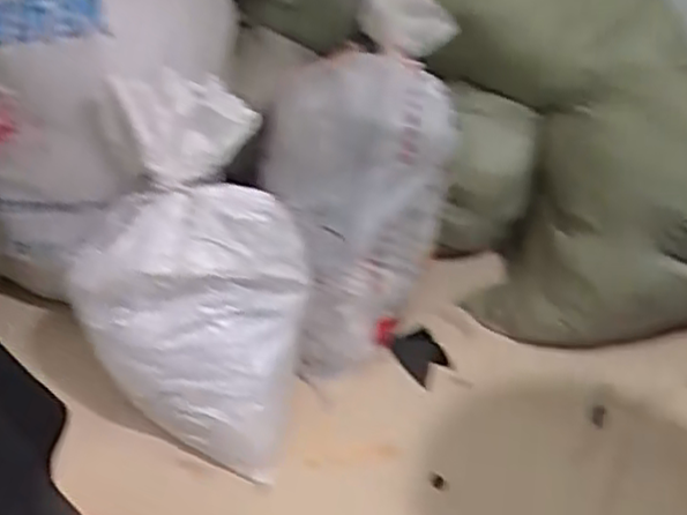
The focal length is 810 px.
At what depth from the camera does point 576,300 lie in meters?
1.451

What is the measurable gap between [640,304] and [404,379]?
0.435 meters

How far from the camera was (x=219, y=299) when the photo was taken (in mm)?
1252

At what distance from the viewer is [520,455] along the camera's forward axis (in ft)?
4.733

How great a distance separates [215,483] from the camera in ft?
4.293

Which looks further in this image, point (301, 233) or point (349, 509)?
point (301, 233)

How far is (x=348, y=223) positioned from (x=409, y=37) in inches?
15.01

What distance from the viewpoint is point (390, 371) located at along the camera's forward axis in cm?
145.1

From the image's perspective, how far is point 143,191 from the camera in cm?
132.8

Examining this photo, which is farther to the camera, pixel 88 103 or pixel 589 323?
pixel 589 323

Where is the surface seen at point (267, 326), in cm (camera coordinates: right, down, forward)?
(-11.9, 10.8, 128.3)

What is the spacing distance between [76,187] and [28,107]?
0.501ft

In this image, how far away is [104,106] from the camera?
4.273 feet

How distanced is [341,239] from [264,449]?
36.3cm

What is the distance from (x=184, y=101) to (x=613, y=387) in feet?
2.856

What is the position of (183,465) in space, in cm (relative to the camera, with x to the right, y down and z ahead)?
(-25.9, 33.6, 132.7)

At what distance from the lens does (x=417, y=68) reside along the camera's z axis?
1433mm

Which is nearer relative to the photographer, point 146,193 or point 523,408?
point 146,193

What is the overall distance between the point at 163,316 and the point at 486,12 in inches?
31.81

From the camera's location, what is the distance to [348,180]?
138.6 centimetres

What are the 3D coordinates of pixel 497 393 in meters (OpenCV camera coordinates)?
(0.276, 0.244, 1.446)
